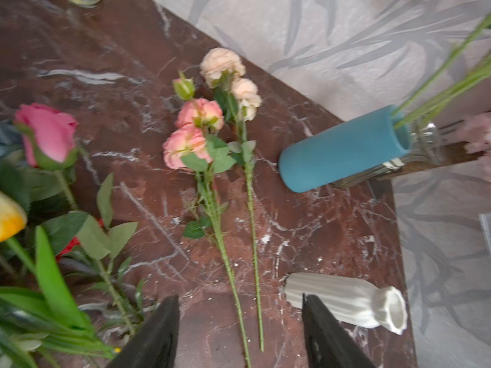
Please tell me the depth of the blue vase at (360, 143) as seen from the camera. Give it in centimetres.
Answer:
Around 32.2 cm.
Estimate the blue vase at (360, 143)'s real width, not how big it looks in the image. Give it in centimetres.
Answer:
I'd say 8.3 cm.
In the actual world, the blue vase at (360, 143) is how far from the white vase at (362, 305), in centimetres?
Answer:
21.6 cm
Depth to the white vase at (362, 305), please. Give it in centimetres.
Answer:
Depth: 28.4 cm.
